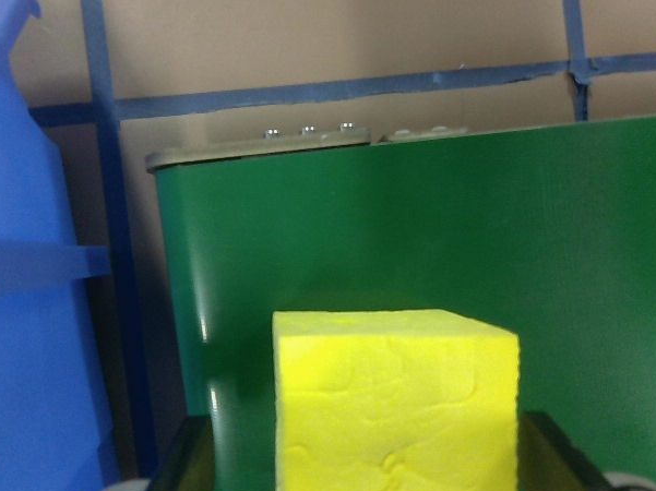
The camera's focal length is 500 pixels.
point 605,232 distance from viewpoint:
0.193 m
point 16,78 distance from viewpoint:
0.237 m
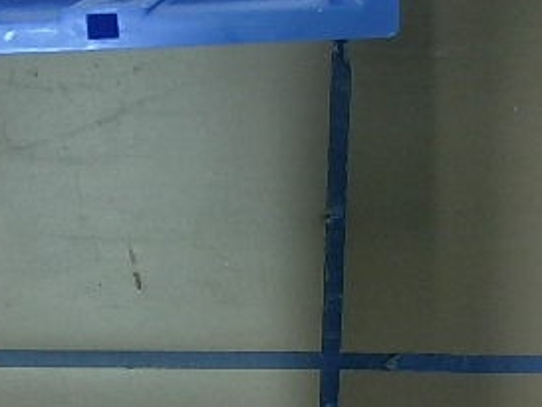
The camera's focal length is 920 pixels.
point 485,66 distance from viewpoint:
0.453 m
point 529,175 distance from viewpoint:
0.469 m
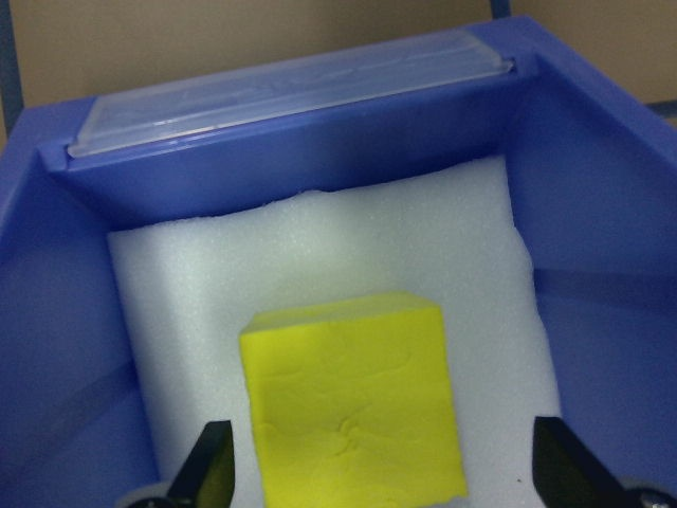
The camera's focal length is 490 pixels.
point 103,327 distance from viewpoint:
0.180 m
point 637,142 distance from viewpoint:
0.137 m
